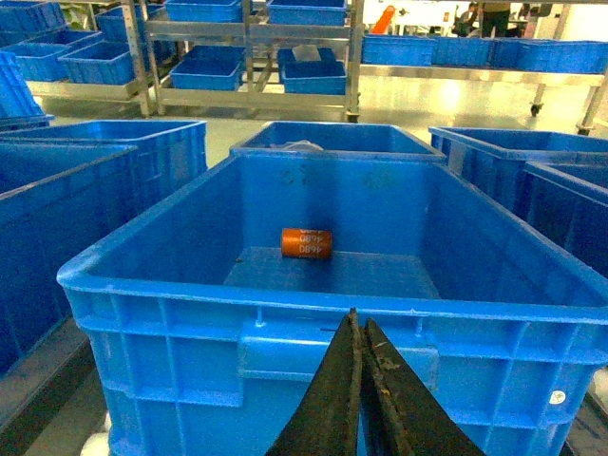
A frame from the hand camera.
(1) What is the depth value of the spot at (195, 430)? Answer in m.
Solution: 0.24 m
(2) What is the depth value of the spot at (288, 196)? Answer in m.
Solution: 0.61 m
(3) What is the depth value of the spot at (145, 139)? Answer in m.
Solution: 0.69 m
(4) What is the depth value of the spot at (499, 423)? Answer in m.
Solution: 0.22 m
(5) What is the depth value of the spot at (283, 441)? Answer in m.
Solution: 0.06 m
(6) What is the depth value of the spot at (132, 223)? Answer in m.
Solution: 0.29 m
